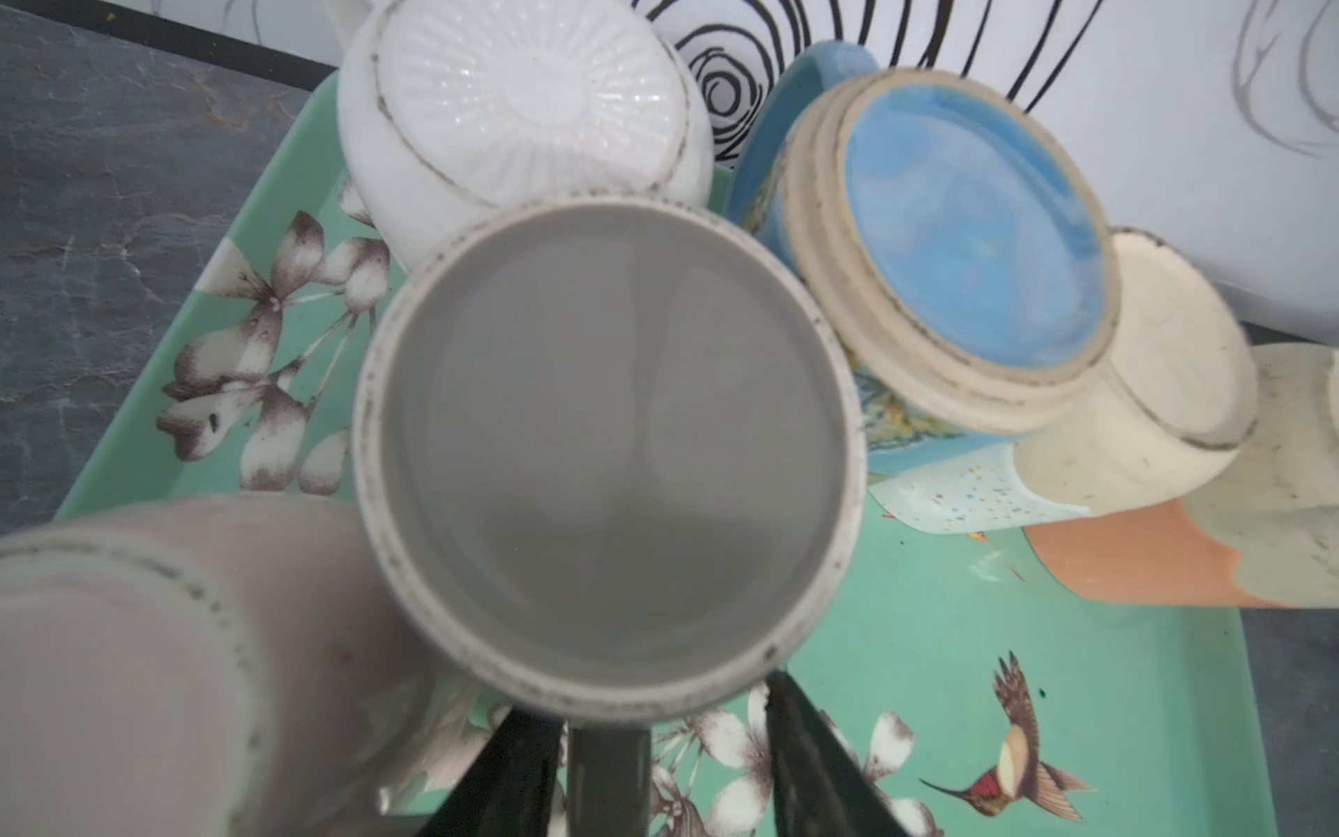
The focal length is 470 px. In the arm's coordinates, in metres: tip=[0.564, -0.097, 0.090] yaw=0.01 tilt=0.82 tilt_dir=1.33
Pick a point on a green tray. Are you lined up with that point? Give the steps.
Green tray: pixel (1088, 652)
Going straight down, the gripper lands at: (611, 646)
Error right in the picture ≈ 0.218 m
Error up in the picture ≈ -0.009 m
Picture right, in the arm's axes = (cos(yaw), sin(yaw)) = (cos(0.01), sin(0.01)) = (1.000, 0.010)
Picture up, in the arm's axes = (-sin(yaw), cos(yaw)) = (-0.010, 1.000)
Move = error right × picture right + error up × picture up = 0.218 × (1.000, 0.010) + (-0.009) × (-0.010, 1.000) = (0.218, -0.007) m
Target = tip + move = (0.564, -0.097) + (0.218, -0.007) = (0.782, -0.104) m
Distance to move = √(0.218² + (-0.007)²) = 0.218 m
Lined up (within 0.02 m)? 0.218 ≥ 0.02, so no
